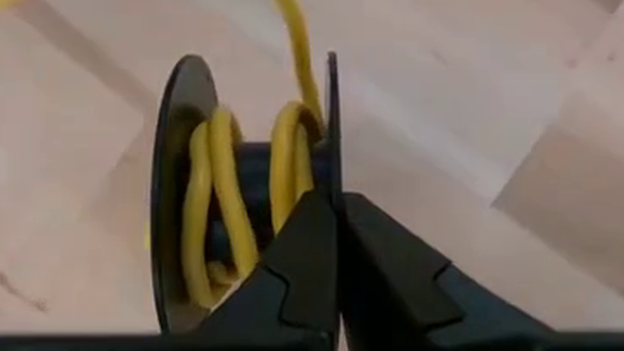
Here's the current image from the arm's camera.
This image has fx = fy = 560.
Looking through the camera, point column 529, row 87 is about 17.5 centimeters away.
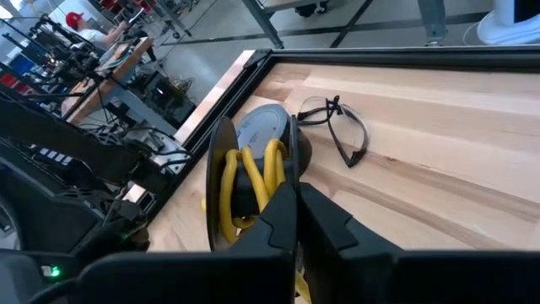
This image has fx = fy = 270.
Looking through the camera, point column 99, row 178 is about 44.8 centimeters away.
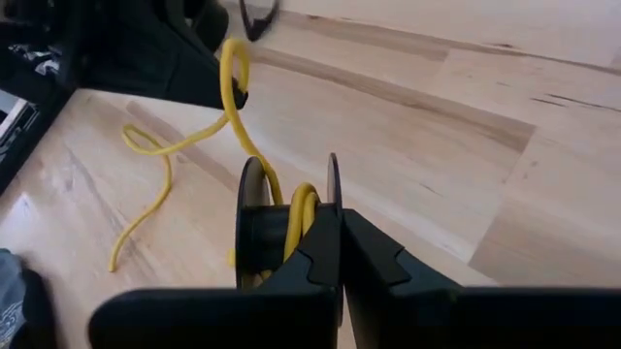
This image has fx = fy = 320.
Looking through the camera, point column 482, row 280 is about 16.2 centimeters away.
